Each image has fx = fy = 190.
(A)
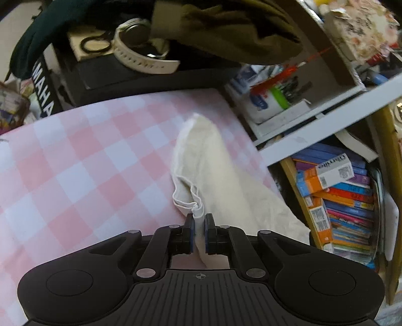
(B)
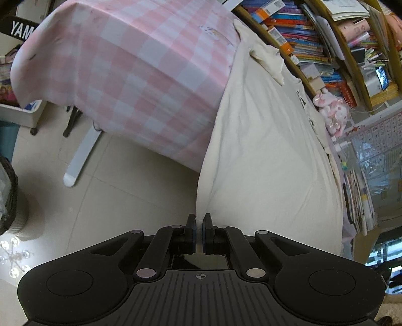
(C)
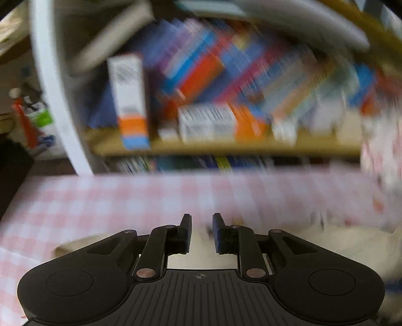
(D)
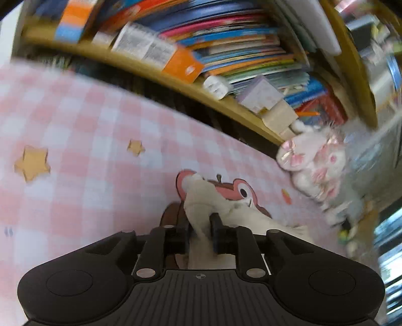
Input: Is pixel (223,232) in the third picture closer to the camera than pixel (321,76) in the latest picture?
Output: Yes.
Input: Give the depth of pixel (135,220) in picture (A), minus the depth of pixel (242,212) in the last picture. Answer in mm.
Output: -33 millimeters.
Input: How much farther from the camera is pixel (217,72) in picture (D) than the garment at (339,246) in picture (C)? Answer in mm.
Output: 129 millimeters.
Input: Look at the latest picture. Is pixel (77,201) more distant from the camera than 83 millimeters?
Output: Yes.
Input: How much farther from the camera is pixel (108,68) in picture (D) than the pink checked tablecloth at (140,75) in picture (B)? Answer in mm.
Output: 63 millimeters.
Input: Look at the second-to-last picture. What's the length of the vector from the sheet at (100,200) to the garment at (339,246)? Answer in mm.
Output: 348 millimeters.
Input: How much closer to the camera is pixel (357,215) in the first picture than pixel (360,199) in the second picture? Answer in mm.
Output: 196 millimeters.
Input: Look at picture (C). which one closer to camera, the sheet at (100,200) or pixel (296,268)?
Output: Pixel (296,268).
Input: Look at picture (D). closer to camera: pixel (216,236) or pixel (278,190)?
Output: Pixel (216,236).
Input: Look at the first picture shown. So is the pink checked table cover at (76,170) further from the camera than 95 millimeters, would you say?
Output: Yes.
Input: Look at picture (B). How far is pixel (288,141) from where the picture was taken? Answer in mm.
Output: 263 millimeters.
